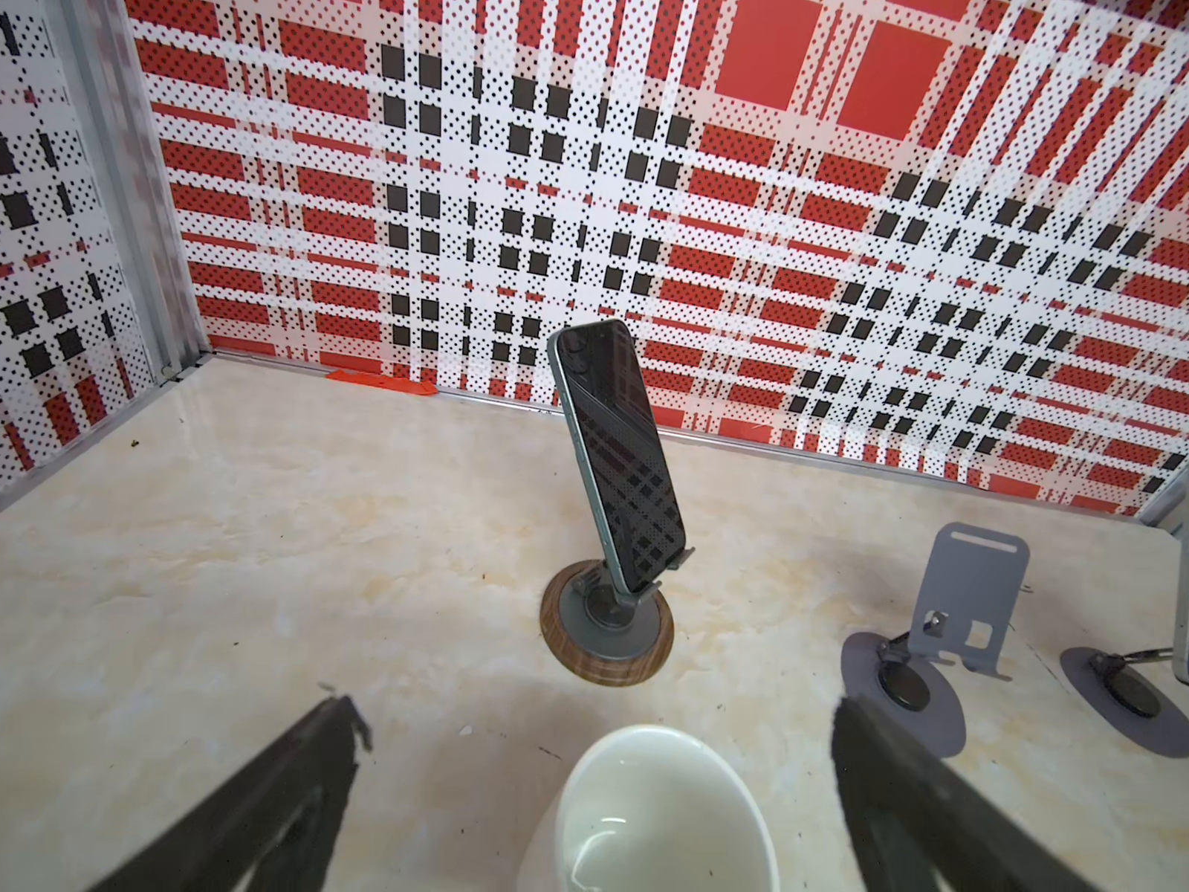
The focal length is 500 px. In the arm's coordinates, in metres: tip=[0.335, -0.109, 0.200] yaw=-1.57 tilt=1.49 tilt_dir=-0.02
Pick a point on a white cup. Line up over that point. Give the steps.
White cup: at (658, 810)
Spot straight below the gripper: below the picture
Error right in the picture: about 0.059 m
Error up in the picture: about 0.052 m
Picture right, in the arm's axes = (cos(yaw), sin(yaw)) = (cos(-1.57), sin(-1.57)) = (0.001, -1.000)
Picture up, in the arm's axes = (-sin(yaw), cos(yaw)) = (1.000, 0.001)
Move = error right * picture right + error up * picture up = 0.059 * (0.001, -1.000) + 0.052 * (1.000, 0.001) = (0.052, -0.059) m
New position = tip + move = (0.335, -0.109) + (0.052, -0.059) = (0.387, -0.168) m
Distance to move = sqrt(0.052^2 + (-0.059)^2) = 0.079 m
Lined up already (within 0.02 m)? 0.079 >= 0.02, so no
